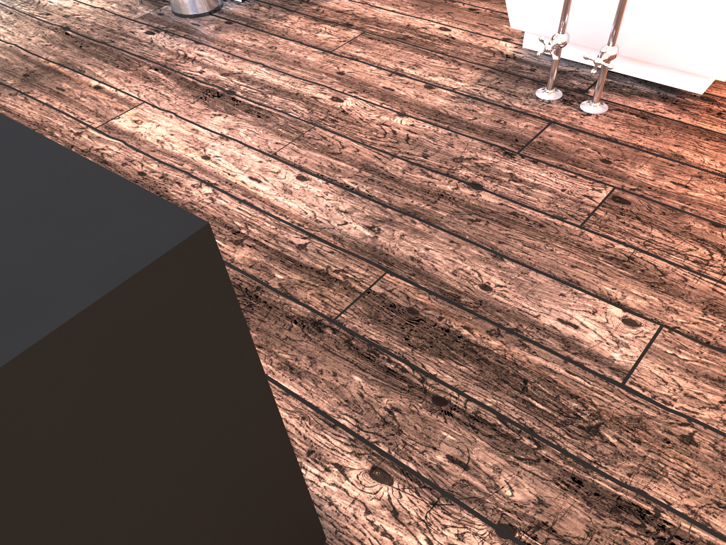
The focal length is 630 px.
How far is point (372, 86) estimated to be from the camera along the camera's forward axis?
219cm

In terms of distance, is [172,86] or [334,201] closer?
[334,201]

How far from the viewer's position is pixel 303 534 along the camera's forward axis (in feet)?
3.32

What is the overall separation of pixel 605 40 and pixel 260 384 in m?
1.88

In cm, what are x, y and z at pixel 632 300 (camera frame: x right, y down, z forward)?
(62, 1, 145)

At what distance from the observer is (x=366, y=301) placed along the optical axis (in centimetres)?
149

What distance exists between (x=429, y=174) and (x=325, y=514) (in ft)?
3.40

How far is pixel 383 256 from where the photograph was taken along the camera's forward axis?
62.7 inches

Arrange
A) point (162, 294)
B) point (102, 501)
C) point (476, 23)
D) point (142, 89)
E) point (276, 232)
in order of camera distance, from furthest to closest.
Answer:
point (476, 23), point (142, 89), point (276, 232), point (102, 501), point (162, 294)

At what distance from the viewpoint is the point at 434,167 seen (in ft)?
6.04

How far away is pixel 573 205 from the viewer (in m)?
1.69

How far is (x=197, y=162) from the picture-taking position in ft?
6.31

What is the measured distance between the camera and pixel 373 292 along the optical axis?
1.51 metres

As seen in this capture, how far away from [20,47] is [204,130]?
1.11m

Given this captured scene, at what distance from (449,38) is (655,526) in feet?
6.28

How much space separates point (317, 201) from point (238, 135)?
45 centimetres

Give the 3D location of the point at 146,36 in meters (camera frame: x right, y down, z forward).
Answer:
(-0.88, -1.06, 2.56)

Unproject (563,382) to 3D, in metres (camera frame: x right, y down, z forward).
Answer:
(0.42, 0.18, 1.31)

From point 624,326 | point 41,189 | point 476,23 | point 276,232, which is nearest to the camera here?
point 41,189

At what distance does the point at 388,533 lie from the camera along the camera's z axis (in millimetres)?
1132

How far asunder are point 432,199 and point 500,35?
104 cm

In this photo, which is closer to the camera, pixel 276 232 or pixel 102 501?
pixel 102 501

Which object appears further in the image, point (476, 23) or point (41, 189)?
point (476, 23)
